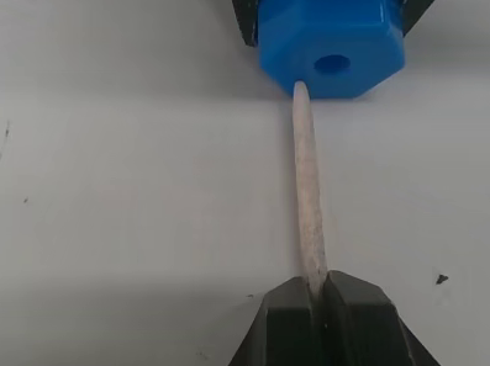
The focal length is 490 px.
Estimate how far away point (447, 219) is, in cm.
11.4
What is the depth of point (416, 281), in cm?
10.9
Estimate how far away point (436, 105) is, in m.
0.121
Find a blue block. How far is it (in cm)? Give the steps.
Position in the image: (330, 25)
Edge pixels: (258, 24), (401, 24)
Apparent size = 401 − 258 = 143 px
Actual size ≈ 3.0 cm
Distance from the camera = focal length × actual size / apparent size = 490 × 3.0 / 143 = 10.3 cm
